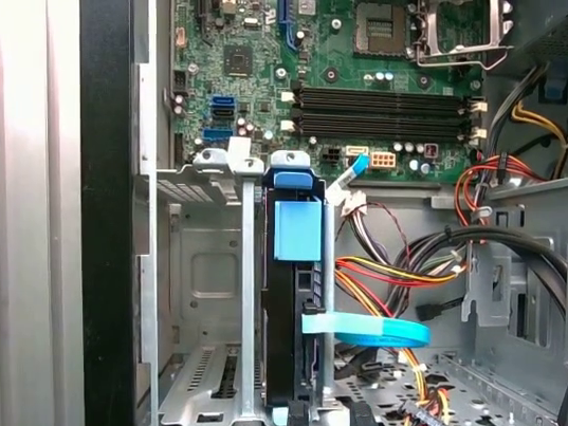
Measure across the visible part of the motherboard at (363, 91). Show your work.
Physical size ≈ 24.1 cm
Opposite edges: (171, 91), (480, 91)
Size in the image = 480 - 171 = 309 px
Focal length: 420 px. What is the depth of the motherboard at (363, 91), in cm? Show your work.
Depth = focal length · physical size / size in the image = 420 · 24.1 / 309 = 32.8 cm
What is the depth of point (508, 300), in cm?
30.2
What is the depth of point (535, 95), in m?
0.353
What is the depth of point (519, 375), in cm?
28.9
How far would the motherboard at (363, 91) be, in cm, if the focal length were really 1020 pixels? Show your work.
Depth = focal length · physical size / size in the image = 1020 · 24.1 / 309 = 79.6 cm
